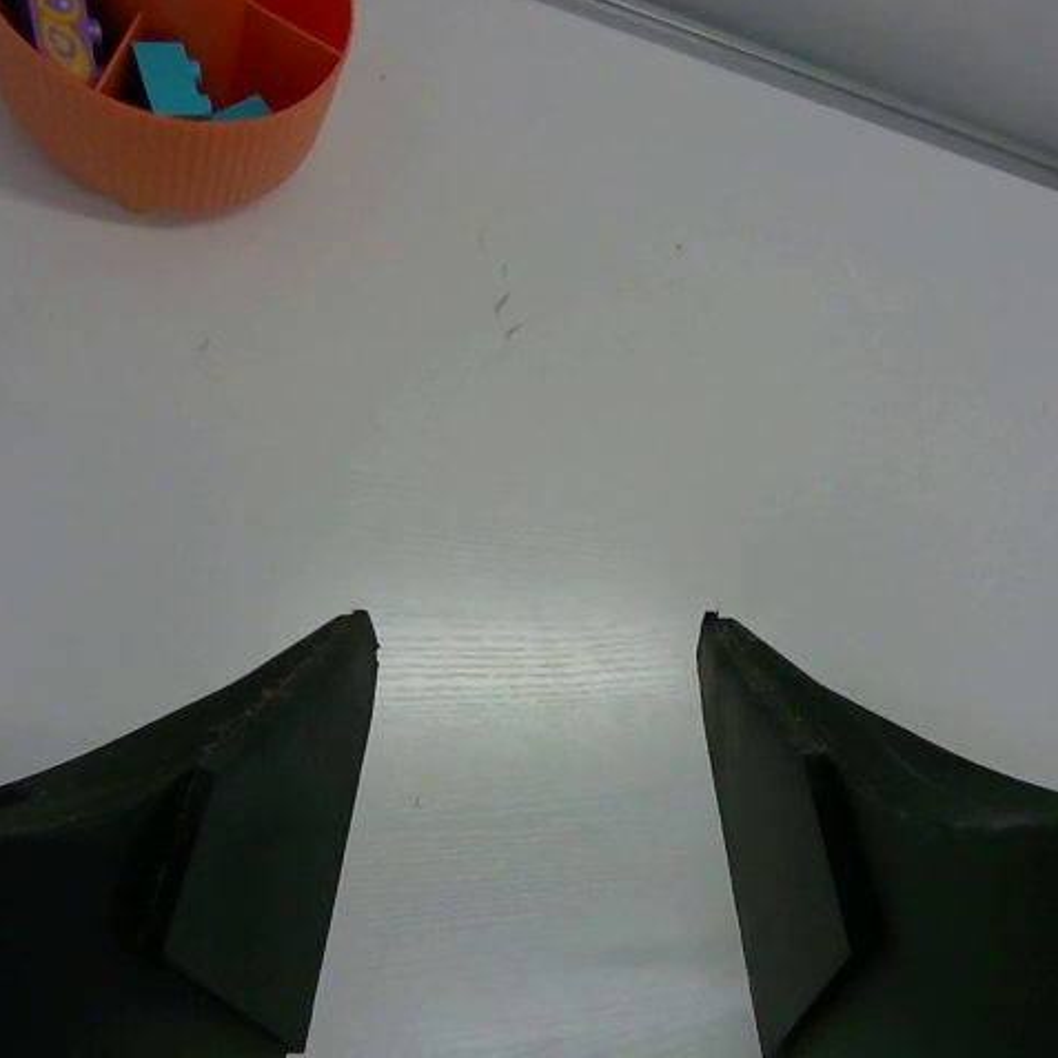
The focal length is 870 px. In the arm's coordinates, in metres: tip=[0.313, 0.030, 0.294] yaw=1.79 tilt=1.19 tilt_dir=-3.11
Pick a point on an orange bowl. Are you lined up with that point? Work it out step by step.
Orange bowl: pixel (280, 47)
Spot straight below the gripper: (291, 723)
Error right in the image: about -0.040 m
Error up in the image: about 0.280 m
Image right, in the arm's axes = (cos(yaw), sin(yaw)) = (cos(1.79), sin(1.79)) = (-0.217, 0.976)
Image up, in the arm's axes = (-sin(yaw), cos(yaw)) = (-0.976, -0.217)
Move = error right * image right + error up * image up = -0.040 * (-0.217, 0.976) + 0.280 * (-0.976, -0.217) = (-0.265, -0.100) m
New position = tip + move = (0.313, 0.030) + (-0.265, -0.100) = (0.048, -0.070) m
Distance to move = sqrt((-0.265)^2 + (-0.100)^2) = 0.283 m
Lined up (within 0.02 m)? 0.283 >= 0.02, so no
